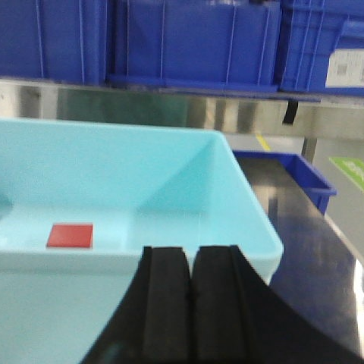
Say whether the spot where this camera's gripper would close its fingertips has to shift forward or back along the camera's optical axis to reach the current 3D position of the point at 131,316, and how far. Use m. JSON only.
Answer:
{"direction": "back", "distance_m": 0.040}

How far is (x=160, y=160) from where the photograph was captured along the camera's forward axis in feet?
1.420

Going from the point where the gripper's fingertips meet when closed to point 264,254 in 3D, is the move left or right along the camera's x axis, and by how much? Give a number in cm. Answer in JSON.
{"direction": "right", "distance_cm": 4.6}

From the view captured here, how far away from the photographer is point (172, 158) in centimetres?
43.3

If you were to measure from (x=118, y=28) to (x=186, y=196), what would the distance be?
44.4cm

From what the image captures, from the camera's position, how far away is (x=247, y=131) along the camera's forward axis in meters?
0.631

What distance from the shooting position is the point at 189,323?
82 millimetres

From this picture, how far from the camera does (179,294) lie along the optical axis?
89 mm

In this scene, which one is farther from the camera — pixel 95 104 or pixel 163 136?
pixel 95 104

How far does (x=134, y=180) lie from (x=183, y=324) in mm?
367

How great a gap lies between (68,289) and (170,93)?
46.0 centimetres

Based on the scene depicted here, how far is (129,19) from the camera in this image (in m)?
0.726

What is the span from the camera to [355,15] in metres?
0.759

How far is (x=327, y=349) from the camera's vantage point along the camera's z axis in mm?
72

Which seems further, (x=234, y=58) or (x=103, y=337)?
(x=234, y=58)

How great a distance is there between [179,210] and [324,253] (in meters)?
0.170

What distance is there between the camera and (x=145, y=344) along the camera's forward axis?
71 millimetres

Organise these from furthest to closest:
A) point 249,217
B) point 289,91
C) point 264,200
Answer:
point 289,91
point 264,200
point 249,217

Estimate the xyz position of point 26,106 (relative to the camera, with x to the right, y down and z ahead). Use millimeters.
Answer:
(-243, -119, 592)

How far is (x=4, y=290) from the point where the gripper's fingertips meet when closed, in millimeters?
146

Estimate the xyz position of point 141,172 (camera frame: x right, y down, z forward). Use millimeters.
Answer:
(-47, -11, 436)

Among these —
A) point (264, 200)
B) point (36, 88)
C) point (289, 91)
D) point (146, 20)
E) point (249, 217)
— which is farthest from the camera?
point (289, 91)

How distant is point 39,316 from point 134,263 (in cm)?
6.6

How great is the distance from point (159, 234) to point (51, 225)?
11.6 centimetres

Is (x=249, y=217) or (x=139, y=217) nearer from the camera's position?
(x=249, y=217)

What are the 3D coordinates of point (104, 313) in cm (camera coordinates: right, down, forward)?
(-4.6, 7.8, 22.8)

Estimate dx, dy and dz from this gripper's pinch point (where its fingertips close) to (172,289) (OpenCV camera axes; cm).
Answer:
(-0.5, 0.0, -3.2)
